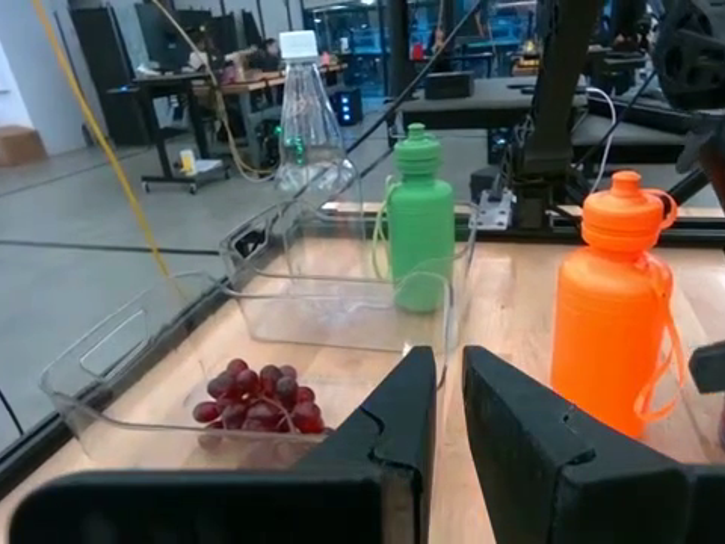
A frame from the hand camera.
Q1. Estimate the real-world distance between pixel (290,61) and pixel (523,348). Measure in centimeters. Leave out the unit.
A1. 33.7

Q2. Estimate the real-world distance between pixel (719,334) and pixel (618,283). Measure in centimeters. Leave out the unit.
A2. 24.4

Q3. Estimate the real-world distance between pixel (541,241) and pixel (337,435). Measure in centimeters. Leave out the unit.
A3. 67.6

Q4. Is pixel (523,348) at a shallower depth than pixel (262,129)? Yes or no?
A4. yes

